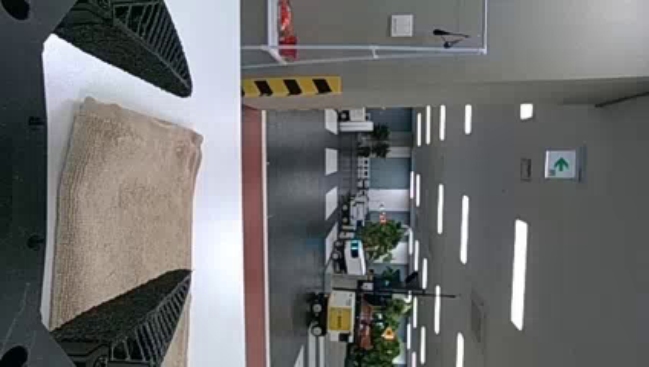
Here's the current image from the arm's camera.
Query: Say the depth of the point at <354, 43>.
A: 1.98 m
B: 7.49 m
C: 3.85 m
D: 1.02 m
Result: A
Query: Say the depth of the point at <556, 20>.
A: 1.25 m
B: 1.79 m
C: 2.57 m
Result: B
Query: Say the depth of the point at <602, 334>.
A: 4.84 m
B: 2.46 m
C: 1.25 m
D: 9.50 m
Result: B
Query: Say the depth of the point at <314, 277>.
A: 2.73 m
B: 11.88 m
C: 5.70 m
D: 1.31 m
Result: C
